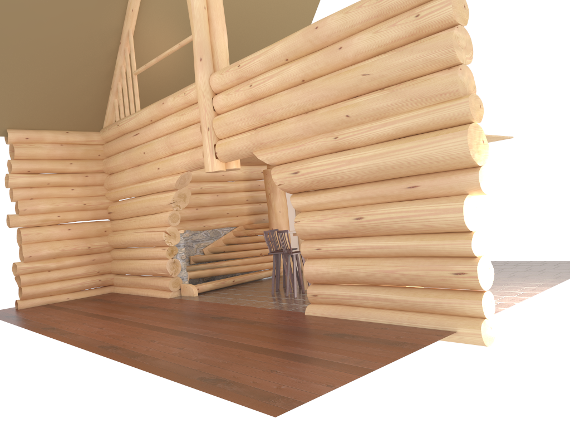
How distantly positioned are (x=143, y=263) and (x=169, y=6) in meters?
6.53

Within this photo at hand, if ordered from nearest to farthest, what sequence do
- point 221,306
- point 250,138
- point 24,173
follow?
point 250,138, point 221,306, point 24,173

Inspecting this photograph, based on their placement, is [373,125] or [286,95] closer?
[373,125]

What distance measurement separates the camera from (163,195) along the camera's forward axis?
11.4 metres

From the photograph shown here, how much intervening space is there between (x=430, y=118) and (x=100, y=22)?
29.9 feet

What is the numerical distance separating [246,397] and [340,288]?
127 inches

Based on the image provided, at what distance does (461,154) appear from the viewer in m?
5.79

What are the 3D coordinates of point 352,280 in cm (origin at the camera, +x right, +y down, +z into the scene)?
(98, 96, 721)

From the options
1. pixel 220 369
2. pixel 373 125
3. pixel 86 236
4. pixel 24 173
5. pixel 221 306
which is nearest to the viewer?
pixel 220 369

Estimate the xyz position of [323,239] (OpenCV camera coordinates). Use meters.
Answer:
(0.60, 0.40, 7.74)

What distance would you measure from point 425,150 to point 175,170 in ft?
20.4

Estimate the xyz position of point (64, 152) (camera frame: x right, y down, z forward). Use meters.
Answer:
(-5.70, -1.59, 12.77)

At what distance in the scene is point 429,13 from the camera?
19.9 ft

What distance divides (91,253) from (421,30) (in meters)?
10.4

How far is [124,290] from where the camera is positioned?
12.9 m

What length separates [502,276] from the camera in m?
9.60

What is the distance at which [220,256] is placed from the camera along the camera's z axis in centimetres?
1314

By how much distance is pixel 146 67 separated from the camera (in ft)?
38.3

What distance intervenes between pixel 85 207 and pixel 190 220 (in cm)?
279

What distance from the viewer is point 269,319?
7.77 meters

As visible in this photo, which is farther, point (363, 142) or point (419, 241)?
point (363, 142)

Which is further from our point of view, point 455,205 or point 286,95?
point 286,95

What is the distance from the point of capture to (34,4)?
10.8 meters
